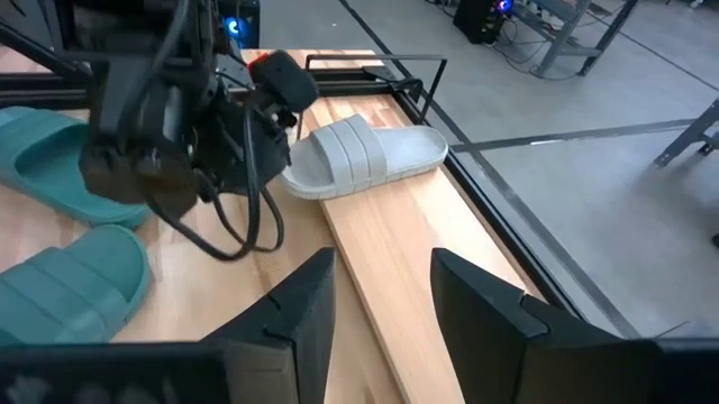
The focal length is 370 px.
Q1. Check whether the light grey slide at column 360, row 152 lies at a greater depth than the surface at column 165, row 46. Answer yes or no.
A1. yes

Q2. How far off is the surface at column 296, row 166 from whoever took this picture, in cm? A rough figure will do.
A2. I'd say 46 cm.

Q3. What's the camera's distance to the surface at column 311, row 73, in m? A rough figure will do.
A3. Roughly 0.72 m.

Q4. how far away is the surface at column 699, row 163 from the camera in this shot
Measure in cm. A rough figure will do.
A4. The depth is 270 cm.

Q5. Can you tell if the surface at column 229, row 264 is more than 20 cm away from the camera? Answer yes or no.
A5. yes

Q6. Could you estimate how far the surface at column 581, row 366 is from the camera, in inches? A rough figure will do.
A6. Depth: 2 in.

